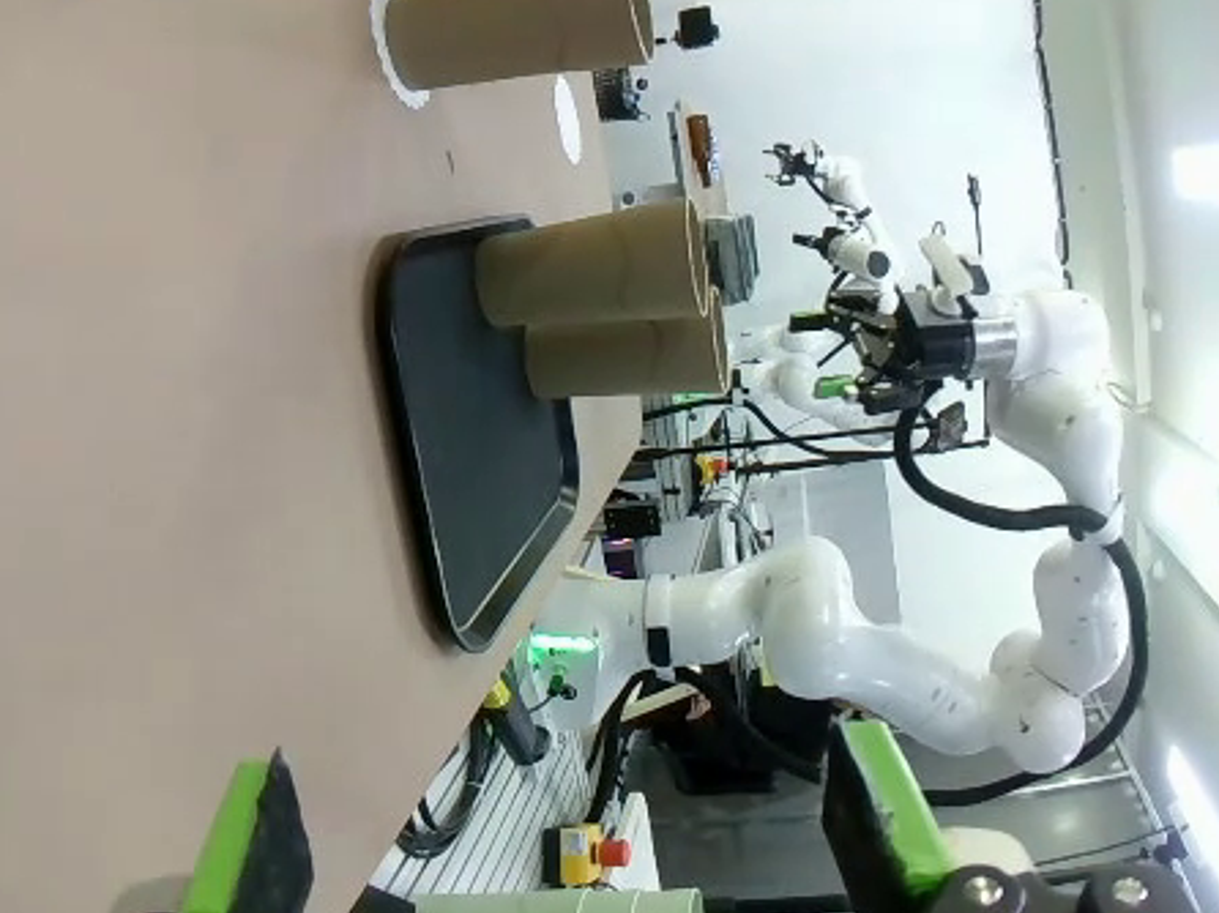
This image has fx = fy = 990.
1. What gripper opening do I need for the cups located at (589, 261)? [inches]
2.8 inches
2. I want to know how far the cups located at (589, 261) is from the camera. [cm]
66.8 centimeters
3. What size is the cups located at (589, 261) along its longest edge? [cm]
16.1 centimeters
